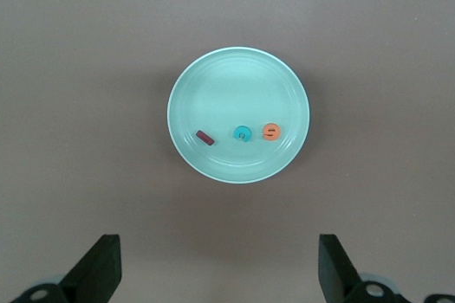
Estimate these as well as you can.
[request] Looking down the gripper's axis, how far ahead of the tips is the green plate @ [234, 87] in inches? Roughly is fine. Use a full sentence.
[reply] The remaining forward travel before the fingers are even with the green plate is 13 inches.
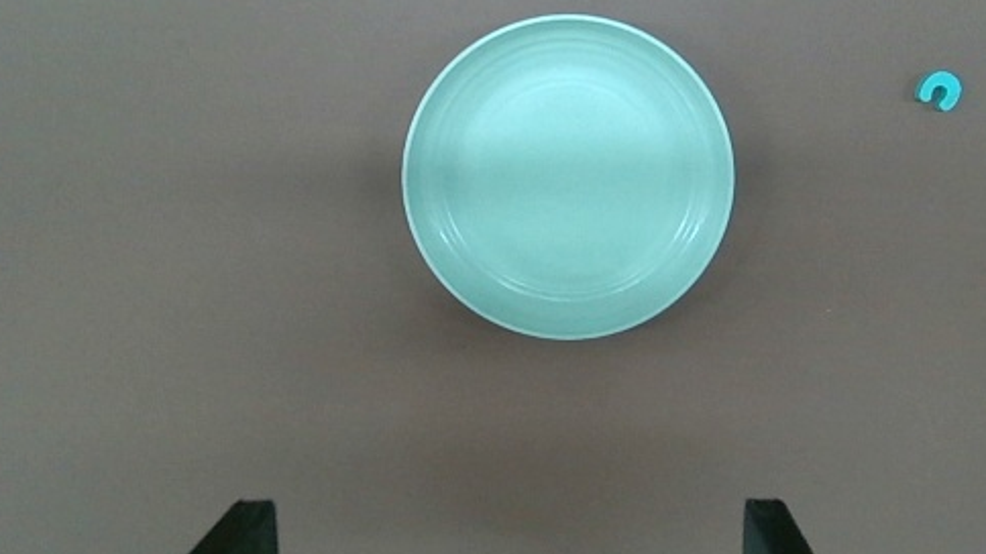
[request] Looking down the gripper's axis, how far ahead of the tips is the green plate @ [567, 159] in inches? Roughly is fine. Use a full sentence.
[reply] The remaining forward travel before the fingers are even with the green plate is 13 inches.
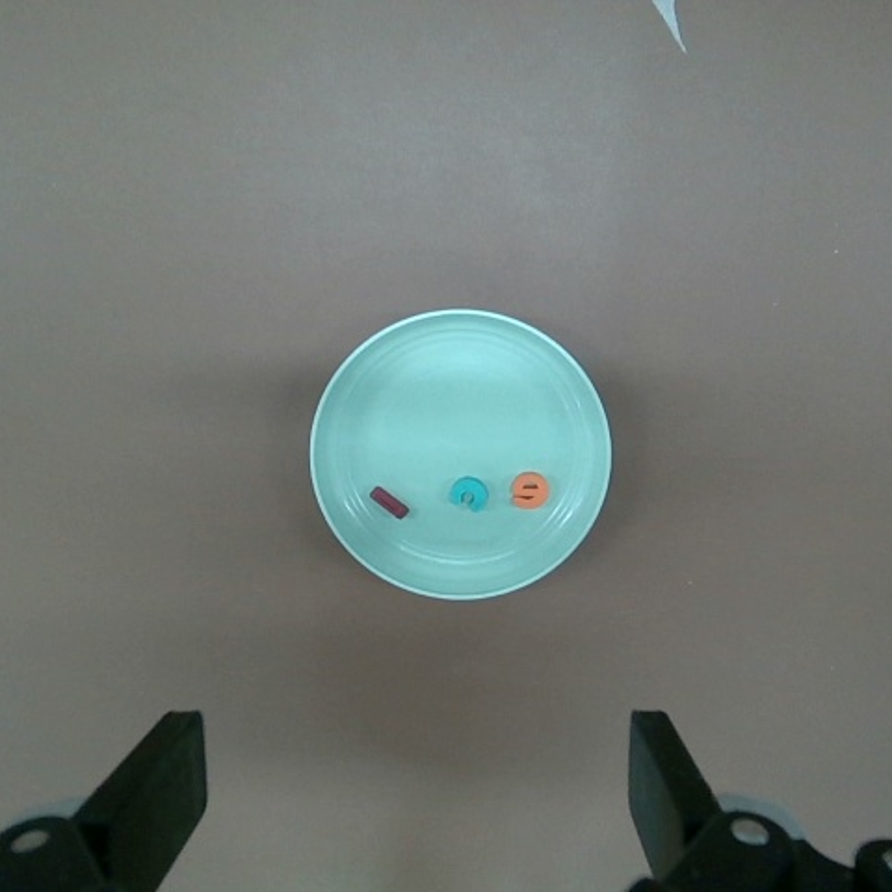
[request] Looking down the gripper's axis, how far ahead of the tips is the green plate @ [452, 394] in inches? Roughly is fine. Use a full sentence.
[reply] The remaining forward travel before the fingers are even with the green plate is 13 inches.
